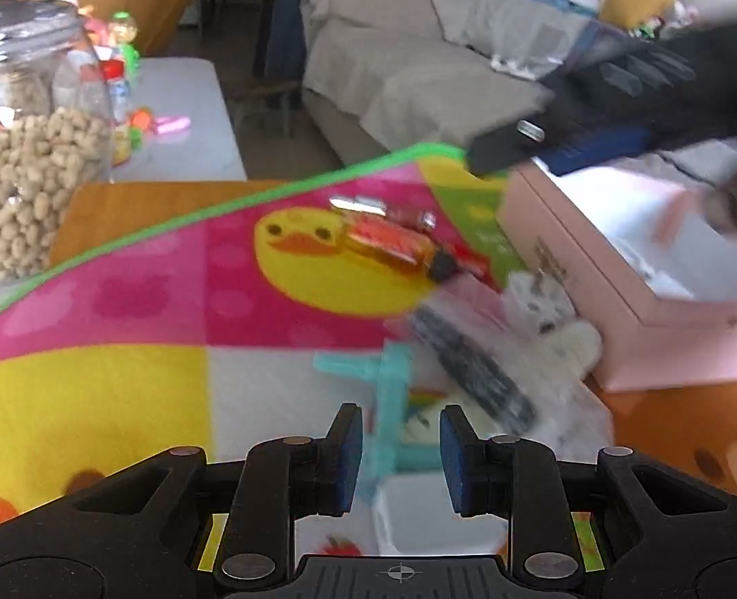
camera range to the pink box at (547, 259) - 13.3 inches.
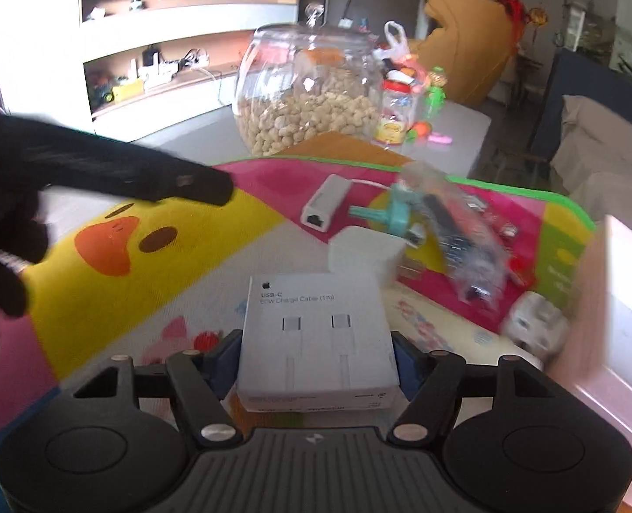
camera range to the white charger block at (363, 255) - 7.2 inches.
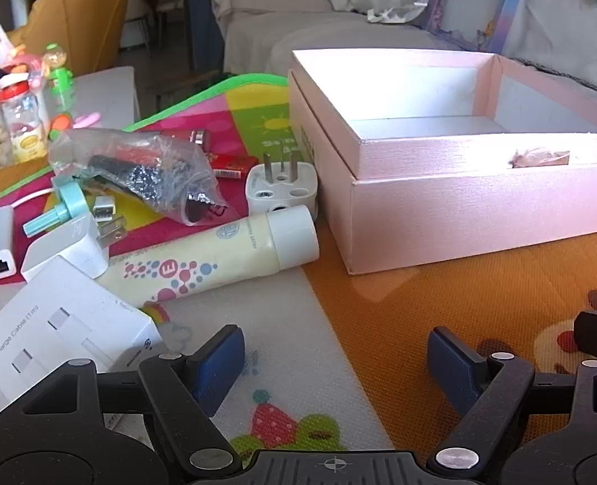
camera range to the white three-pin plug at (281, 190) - 8.7 inches.
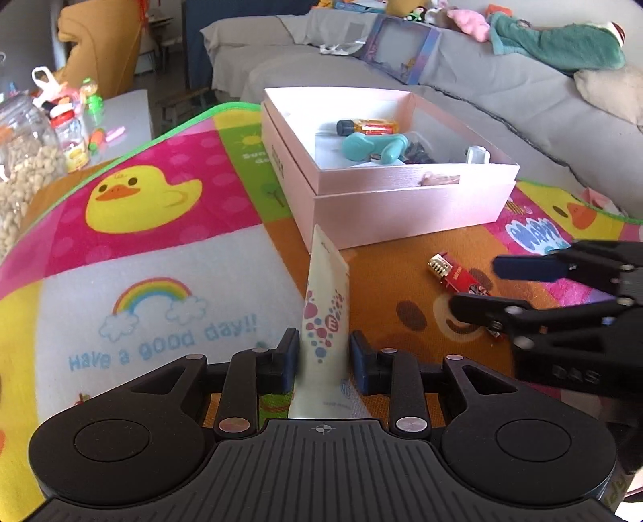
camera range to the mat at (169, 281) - 7.3 inches.
